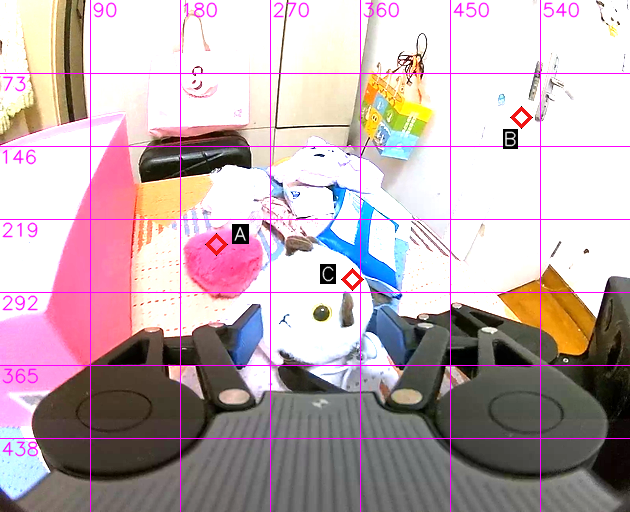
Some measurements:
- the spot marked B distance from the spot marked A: 0.834 meters
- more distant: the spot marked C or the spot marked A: The spot marked A
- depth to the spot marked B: 0.617 meters
